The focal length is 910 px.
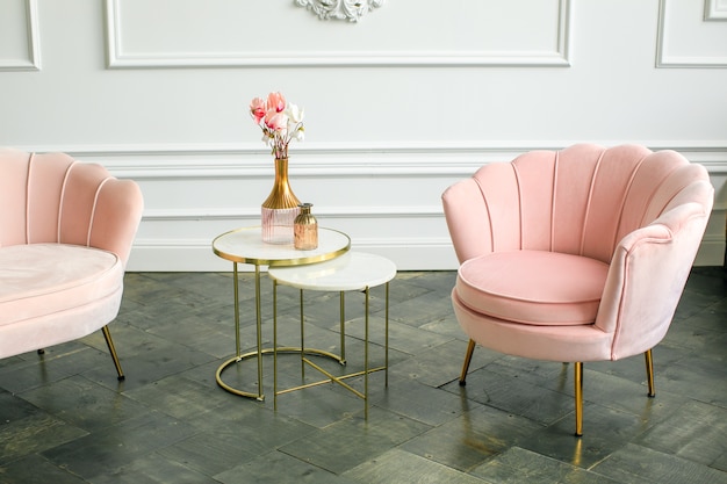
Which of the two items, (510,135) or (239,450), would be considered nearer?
(239,450)

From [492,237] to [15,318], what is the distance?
155 centimetres

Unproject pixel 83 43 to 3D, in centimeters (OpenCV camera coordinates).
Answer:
(-132, -93, 429)

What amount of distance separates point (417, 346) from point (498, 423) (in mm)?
724

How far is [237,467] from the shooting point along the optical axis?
250 cm

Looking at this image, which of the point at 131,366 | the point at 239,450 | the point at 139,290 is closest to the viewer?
the point at 239,450

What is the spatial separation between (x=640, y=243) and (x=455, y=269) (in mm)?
2011

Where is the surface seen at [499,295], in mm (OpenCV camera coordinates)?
(403, 158, 2701)

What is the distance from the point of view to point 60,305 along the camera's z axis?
2.78 m

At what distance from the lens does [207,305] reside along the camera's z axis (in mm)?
3943

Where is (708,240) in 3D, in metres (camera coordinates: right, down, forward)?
(1.73, -0.01, 4.57)

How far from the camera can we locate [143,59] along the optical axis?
169 inches

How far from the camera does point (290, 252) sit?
9.64ft

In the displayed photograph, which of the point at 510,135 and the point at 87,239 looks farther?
the point at 510,135

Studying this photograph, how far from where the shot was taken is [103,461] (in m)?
2.53

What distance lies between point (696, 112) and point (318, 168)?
1853 mm

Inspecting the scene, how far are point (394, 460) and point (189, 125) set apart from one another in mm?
2351

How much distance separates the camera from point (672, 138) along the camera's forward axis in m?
4.46

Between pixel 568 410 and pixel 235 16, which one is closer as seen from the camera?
pixel 568 410

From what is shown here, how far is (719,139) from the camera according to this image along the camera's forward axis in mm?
4473

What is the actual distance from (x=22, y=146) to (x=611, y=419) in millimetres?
3039

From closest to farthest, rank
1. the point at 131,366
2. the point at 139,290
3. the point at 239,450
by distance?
the point at 239,450 < the point at 131,366 < the point at 139,290

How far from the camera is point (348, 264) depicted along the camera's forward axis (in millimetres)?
2949
